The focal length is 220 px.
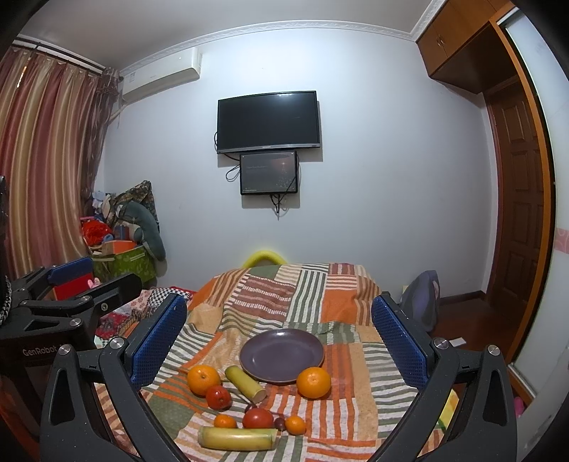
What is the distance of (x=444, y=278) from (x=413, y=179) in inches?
34.92

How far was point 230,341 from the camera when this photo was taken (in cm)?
51.0

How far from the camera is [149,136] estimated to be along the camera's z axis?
5.059 ft

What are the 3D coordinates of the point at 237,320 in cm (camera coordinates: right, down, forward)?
(-11.7, 24.2, 59.0)

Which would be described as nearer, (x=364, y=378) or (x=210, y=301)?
(x=364, y=378)

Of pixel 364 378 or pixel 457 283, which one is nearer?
pixel 364 378

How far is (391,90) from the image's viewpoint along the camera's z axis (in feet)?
4.164

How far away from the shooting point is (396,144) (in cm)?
134.8

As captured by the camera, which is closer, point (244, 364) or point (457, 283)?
point (244, 364)

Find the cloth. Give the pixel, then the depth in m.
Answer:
(320, 295), 0.723 m

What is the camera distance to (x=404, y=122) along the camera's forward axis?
4.286 feet

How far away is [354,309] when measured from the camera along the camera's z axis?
610 millimetres

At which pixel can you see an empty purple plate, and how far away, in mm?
[281,354], 461 mm

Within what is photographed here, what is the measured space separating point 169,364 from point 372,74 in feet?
6.709

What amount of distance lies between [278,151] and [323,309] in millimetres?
1107

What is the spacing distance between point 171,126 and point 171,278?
4.240ft

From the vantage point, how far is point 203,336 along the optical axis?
1.803ft

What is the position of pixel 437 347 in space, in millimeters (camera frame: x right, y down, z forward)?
(66, 46, 64)

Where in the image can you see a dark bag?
(421, 298)

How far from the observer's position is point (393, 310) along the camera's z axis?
0.319ft
